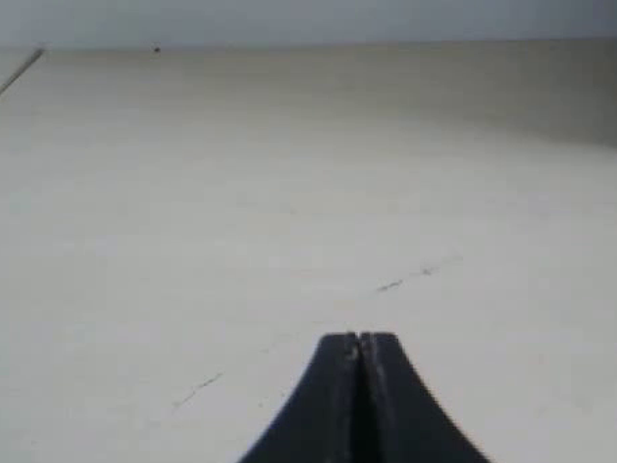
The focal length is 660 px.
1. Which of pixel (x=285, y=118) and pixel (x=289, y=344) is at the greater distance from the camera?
Pixel (x=285, y=118).
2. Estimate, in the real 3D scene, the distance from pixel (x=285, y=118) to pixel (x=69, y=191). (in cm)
17.5 cm.
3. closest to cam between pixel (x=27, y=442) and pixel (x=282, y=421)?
Pixel (x=282, y=421).
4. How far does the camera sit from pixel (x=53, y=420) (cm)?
32.9 cm.
